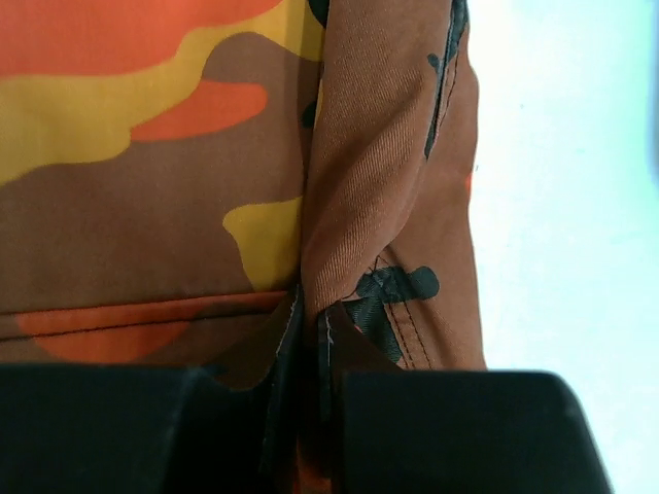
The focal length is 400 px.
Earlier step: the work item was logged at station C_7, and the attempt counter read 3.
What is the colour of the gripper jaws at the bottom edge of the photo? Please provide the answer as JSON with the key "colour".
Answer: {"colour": "black"}
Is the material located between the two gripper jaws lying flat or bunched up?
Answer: Bunched up
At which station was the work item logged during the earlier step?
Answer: The work item was logged at station C_7.
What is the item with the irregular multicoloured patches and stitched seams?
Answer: Camouflage-patterned cloth
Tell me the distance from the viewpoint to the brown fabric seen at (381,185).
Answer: Looks like 5 in.
